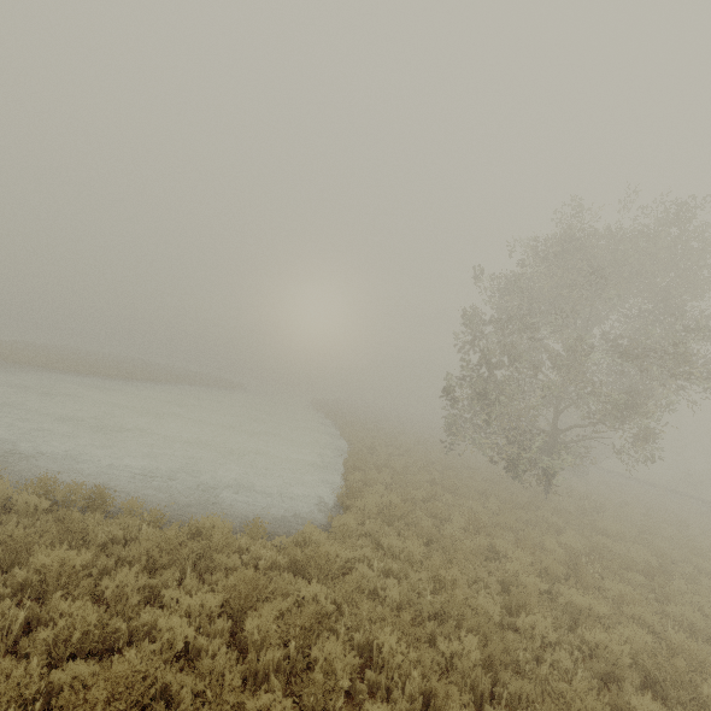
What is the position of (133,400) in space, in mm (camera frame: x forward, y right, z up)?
(23654, -13493, -2786)

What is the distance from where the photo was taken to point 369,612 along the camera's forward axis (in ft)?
20.1

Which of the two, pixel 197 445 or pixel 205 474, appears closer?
pixel 205 474

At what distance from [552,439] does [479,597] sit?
14.0m

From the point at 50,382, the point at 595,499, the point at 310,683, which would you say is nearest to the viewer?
the point at 310,683

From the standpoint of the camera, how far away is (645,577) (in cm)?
1046

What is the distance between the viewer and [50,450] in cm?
1154

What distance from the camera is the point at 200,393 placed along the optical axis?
3462 centimetres

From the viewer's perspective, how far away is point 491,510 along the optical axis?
46.1 feet

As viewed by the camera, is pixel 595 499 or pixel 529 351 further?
pixel 595 499

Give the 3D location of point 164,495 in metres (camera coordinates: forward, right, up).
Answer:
(9.90, -4.85, -3.59)

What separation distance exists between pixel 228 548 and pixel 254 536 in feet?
3.64

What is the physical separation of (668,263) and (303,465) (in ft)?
60.3

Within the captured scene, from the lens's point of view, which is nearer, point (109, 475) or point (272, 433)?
point (109, 475)

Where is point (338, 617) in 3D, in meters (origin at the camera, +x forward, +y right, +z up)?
(5.98, -0.27, -4.06)

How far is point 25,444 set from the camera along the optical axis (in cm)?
1158

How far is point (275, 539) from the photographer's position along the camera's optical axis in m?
7.95

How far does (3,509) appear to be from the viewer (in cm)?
740

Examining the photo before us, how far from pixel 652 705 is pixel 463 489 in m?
10.7

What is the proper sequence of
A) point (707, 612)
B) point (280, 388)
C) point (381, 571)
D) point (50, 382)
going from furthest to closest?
point (280, 388) → point (50, 382) → point (707, 612) → point (381, 571)

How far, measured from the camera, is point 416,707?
4539mm

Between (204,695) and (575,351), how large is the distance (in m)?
15.6
